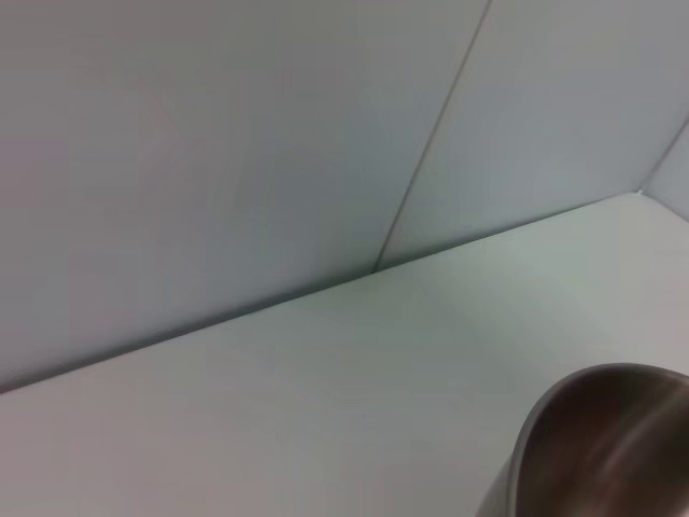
- the depth at the point at column 341, row 121?
- 38.5 centimetres
- Camera distance of the point at column 253, row 54?
- 31.4 centimetres
- Give me the range from the camera to the point at column 174, row 420.
- 36.8 centimetres
- Tell me the distance from the camera to the point at column 363, row 495.
- 36.0 centimetres
- How much distance lies between the point at column 253, row 54 and the point at column 268, row 351, point to point?
- 19.3 centimetres
- If you stretched a string from the point at column 174, row 420 straight to the point at column 433, row 352, how long would it be?
- 18.8 centimetres
